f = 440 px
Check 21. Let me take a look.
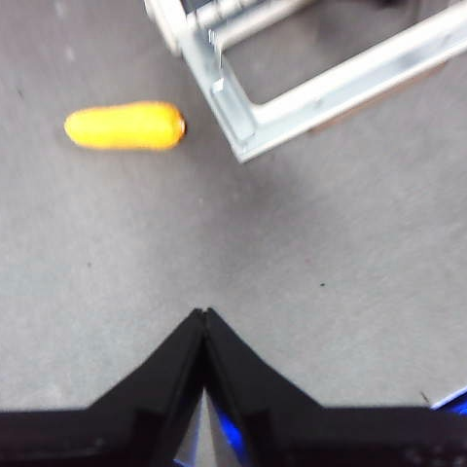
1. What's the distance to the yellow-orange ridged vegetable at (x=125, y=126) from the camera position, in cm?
45.4 centimetres.
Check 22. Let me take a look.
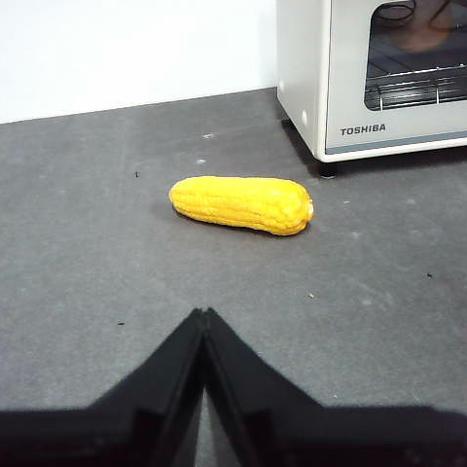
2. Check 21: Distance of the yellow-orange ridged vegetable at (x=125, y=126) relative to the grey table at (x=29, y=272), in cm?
18.7 centimetres.
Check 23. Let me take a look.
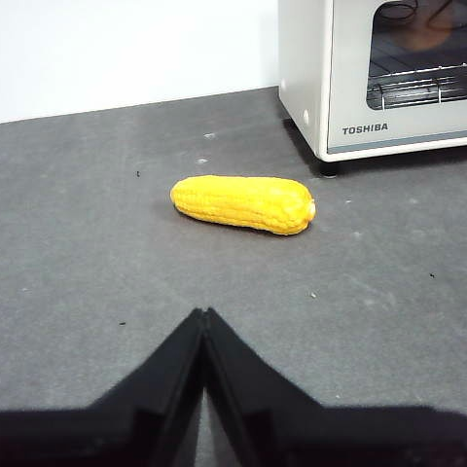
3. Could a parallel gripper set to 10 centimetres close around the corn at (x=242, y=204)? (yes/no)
Yes.
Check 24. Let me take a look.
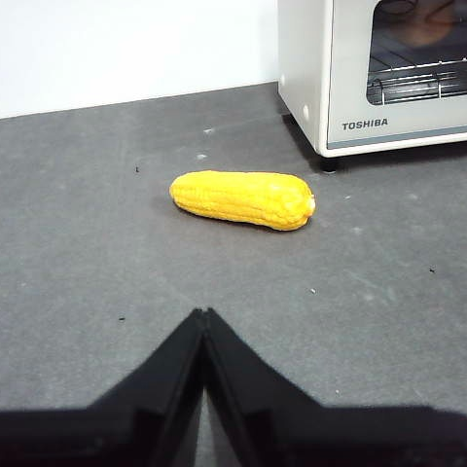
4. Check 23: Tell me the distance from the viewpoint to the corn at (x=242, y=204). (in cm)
36.7 centimetres.
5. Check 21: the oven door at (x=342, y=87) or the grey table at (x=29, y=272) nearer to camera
The oven door.
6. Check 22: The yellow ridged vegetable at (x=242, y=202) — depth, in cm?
36.7 centimetres.
